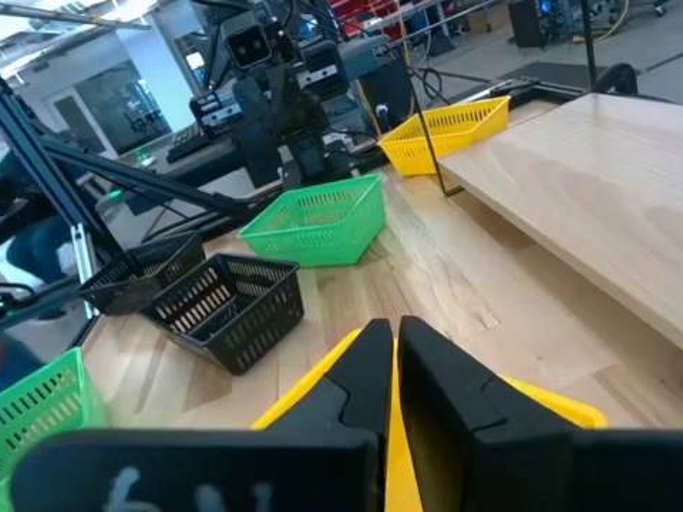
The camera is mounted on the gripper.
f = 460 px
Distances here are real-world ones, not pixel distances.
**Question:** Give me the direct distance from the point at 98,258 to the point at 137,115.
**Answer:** It comes to 3101 mm.

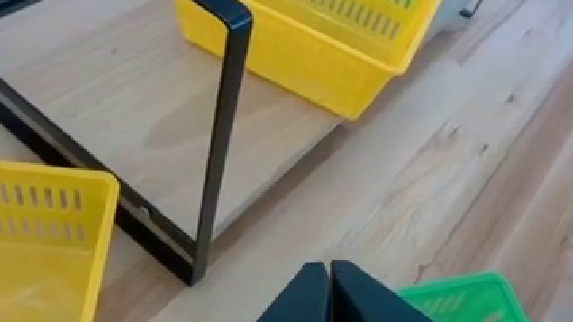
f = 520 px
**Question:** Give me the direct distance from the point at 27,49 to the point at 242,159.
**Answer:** It comes to 148 mm.

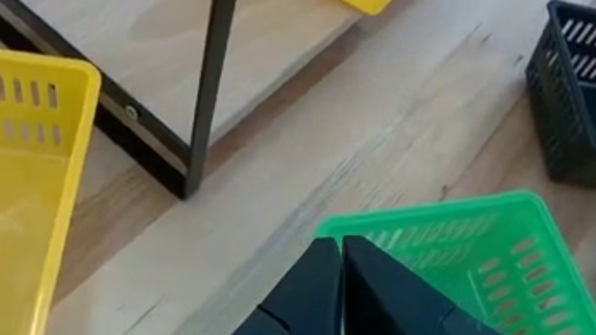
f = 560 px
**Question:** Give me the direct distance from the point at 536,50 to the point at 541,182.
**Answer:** It comes to 89 mm.

